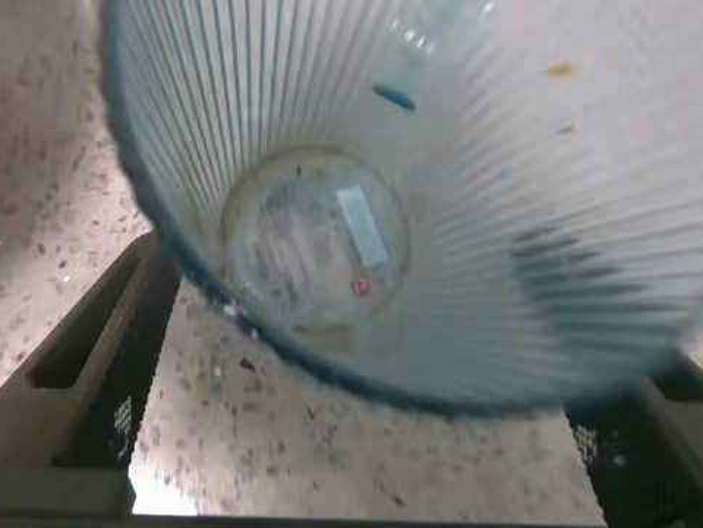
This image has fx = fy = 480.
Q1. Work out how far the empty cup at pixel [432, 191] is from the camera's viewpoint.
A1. 15.2 centimeters

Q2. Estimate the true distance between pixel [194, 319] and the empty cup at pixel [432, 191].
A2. 8.5 centimeters

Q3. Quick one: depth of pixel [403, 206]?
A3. 16.0 centimeters

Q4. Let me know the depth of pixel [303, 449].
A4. 14.8 centimeters

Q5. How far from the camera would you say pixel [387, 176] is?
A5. 16.0 centimeters

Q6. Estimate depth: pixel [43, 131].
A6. 14.3 centimeters

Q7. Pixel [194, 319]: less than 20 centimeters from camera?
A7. yes

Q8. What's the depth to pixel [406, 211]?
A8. 16.0 centimeters

